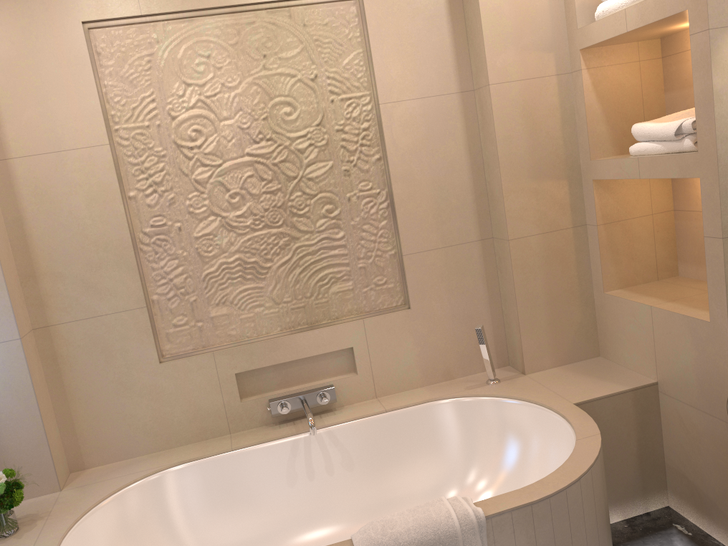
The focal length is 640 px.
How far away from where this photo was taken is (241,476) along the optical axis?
8.20 ft

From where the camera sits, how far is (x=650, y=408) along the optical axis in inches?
98.1

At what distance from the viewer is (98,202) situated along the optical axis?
243cm

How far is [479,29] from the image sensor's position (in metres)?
2.55

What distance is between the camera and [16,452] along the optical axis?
233 cm

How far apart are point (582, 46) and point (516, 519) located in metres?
1.81

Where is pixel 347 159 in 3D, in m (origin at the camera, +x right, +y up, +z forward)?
(-0.07, 0.47, 2.65)

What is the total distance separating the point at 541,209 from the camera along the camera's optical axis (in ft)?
8.82

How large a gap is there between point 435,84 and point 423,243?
667 mm

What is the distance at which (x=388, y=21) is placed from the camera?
259cm

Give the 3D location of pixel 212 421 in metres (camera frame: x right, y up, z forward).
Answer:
(-0.63, -0.62, 2.64)

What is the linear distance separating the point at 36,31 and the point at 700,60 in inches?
88.9

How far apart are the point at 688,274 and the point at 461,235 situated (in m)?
0.99

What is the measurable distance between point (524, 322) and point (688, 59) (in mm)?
1229

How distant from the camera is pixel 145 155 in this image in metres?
2.47

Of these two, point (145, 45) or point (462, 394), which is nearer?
point (145, 45)

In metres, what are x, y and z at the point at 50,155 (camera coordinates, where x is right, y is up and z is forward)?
(-1.17, 0.44, 2.37)

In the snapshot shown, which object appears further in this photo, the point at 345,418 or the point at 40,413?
the point at 345,418

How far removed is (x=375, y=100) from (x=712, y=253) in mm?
1386

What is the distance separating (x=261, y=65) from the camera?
252cm
